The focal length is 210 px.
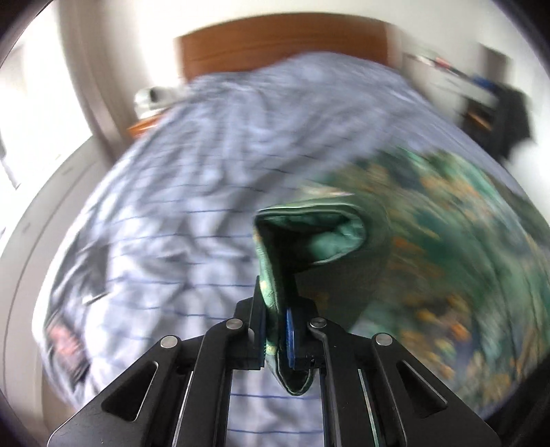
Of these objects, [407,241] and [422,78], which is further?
[422,78]

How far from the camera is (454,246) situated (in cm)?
27.7

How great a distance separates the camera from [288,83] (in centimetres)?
113.6

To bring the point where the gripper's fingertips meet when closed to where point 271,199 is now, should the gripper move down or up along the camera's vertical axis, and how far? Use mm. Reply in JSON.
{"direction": "up", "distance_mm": 93}

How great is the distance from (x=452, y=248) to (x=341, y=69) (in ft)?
4.463

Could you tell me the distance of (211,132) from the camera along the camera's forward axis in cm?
72.9

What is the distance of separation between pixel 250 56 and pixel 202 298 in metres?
1.762

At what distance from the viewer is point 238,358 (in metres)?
0.061

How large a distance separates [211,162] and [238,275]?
36.8cm

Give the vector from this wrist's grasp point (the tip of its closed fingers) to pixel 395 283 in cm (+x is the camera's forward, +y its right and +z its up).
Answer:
(12.6, 16.9, -4.1)

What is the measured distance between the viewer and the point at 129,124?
158.2 centimetres

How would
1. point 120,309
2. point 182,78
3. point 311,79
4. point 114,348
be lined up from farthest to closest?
point 182,78
point 311,79
point 120,309
point 114,348

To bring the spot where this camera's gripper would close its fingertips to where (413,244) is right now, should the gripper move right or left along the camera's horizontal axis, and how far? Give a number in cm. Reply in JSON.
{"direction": "right", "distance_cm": 22.7}

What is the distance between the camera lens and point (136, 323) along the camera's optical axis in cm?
27.4

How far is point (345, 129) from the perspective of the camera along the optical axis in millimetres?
624

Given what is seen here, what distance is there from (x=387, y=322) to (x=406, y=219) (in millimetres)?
195

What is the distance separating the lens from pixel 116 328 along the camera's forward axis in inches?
10.58

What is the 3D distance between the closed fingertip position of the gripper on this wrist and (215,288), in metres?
0.214

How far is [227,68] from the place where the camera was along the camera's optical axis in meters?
1.342

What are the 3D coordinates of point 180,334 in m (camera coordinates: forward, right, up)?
(0.264, -0.136, -0.155)

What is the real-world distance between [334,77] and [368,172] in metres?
1.086

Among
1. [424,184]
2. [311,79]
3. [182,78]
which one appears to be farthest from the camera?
[182,78]

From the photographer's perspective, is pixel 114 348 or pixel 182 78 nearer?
pixel 114 348

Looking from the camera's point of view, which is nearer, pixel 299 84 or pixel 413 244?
pixel 413 244

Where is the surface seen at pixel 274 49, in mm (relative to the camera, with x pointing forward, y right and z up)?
(1228, 2, 1402)

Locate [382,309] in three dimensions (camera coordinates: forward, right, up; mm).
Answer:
(237, 141, -104)

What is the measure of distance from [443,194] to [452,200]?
0.026 m
